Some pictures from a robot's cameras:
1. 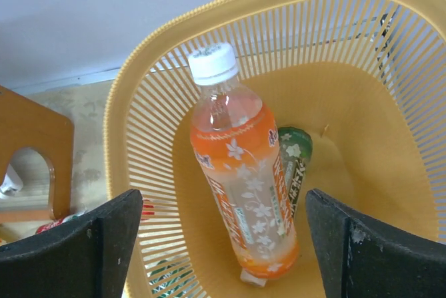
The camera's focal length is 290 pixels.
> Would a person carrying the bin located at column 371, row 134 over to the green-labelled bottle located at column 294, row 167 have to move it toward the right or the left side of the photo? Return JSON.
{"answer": "left"}
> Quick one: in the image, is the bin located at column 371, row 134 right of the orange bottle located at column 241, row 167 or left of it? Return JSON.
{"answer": "right"}
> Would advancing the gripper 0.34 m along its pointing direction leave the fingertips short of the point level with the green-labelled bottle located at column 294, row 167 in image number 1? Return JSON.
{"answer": false}
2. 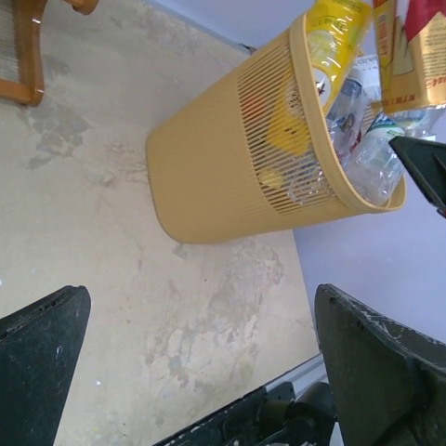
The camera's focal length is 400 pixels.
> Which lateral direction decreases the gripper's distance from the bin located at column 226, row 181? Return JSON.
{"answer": "right"}
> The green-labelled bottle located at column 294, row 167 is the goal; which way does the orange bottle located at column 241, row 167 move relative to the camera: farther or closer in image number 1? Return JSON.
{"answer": "farther"}
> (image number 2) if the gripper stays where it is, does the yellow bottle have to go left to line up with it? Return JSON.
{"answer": true}
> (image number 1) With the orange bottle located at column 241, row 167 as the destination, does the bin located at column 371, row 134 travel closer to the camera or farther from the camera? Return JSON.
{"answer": "closer"}
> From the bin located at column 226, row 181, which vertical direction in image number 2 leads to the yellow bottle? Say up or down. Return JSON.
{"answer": "up"}
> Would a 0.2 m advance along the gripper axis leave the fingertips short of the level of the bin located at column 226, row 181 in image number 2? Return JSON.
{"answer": true}
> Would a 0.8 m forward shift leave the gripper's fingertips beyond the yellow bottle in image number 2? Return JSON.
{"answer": true}
